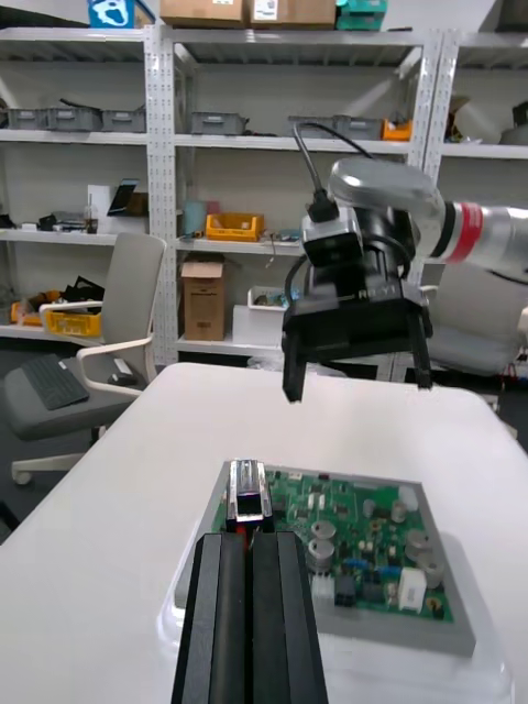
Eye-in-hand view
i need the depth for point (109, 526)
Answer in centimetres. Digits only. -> 54.5
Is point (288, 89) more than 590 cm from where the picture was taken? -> No.
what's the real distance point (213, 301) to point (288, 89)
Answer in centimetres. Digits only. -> 133.7
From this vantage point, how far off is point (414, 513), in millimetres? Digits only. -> 371
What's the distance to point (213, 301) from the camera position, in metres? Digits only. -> 2.610
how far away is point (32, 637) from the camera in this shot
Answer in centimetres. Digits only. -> 40.4
